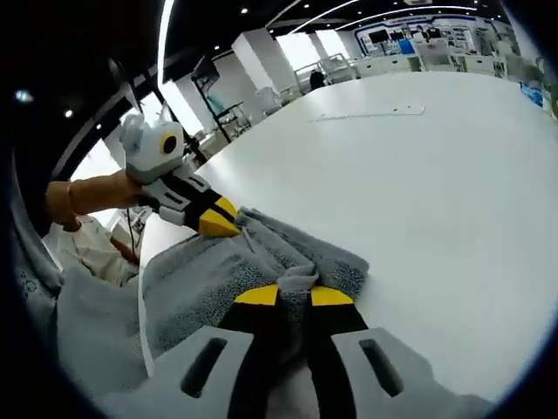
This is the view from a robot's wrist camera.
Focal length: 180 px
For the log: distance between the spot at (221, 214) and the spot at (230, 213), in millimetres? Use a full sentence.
From the spot at (221, 214) to the spot at (230, 213) it is 12 mm.
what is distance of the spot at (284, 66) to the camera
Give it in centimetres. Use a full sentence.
Relative to the camera, the spot at (284, 66) sits at a depth of 363.4 cm.
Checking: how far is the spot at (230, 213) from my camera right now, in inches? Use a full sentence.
In this image, the depth of the spot at (230, 213) is roughly 8.4 in.
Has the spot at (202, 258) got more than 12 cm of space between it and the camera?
yes
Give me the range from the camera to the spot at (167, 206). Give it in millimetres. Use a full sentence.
The depth of the spot at (167, 206) is 172 mm.
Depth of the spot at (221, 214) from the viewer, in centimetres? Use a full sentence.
The distance between the lens and the spot at (221, 214) is 21.4 cm.
